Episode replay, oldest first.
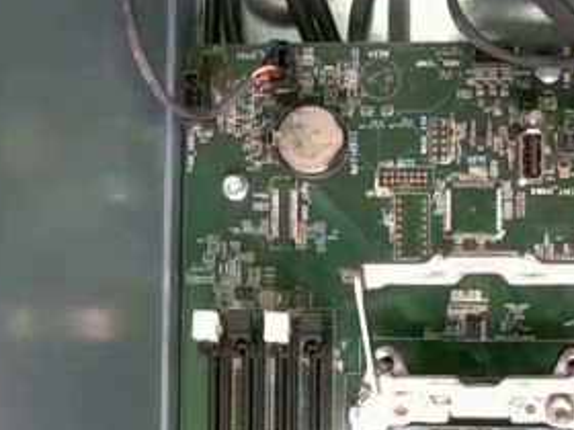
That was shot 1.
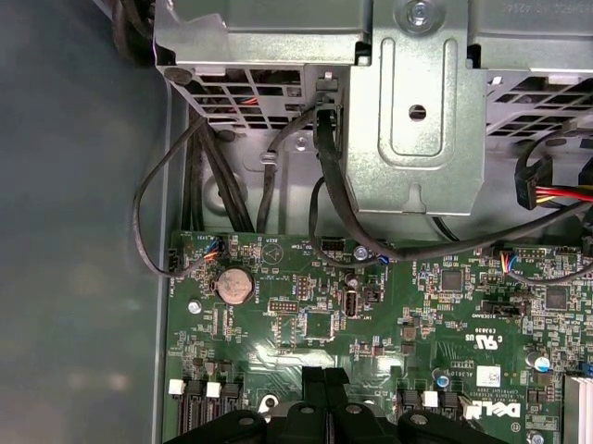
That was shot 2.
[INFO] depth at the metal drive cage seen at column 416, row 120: 12.8 cm
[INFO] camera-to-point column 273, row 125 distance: 20.9 cm
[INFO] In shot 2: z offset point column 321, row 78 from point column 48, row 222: 2.5 cm
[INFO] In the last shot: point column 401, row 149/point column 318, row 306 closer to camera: point column 401, row 149
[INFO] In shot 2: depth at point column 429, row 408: 19.5 cm
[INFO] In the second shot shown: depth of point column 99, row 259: 14.8 cm
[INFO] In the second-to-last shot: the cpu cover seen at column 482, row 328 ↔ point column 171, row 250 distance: 9.6 cm
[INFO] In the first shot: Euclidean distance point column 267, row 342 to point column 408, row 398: 4.4 cm
